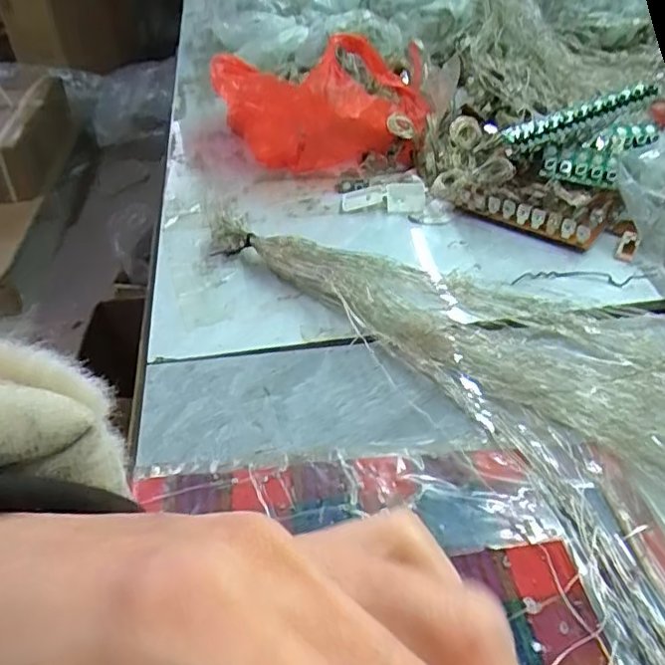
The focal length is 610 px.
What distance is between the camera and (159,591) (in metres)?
0.079

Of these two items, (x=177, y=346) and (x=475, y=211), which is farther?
(x=475, y=211)

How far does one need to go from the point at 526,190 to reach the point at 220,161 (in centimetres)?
22.7

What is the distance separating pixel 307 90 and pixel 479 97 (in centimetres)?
14.9

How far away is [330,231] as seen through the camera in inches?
15.40

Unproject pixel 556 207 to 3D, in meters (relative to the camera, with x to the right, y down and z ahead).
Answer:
(0.134, -0.075, 0.363)

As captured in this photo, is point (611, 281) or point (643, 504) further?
point (611, 281)

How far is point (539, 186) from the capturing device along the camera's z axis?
36.7 centimetres

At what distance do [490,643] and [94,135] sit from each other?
263.9cm

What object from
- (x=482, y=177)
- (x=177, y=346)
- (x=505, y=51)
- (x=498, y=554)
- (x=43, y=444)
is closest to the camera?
(x=43, y=444)

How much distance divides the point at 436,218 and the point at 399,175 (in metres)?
0.049

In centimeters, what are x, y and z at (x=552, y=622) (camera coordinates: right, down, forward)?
(7.3, 9.7, 20.2)

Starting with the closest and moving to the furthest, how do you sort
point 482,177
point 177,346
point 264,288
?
point 177,346 < point 264,288 < point 482,177

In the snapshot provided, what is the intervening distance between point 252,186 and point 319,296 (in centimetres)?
14.5

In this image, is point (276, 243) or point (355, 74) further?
point (355, 74)

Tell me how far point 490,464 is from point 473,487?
1.5cm

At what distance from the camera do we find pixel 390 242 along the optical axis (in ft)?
1.252

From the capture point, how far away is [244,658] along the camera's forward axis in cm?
7.6

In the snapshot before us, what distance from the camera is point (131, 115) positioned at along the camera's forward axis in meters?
2.136

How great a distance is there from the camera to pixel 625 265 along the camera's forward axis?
0.345m

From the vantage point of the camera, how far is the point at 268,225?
15.54 inches

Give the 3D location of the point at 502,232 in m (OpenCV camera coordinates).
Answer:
(0.105, -0.062, 0.375)

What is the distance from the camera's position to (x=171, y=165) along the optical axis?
45.2 centimetres
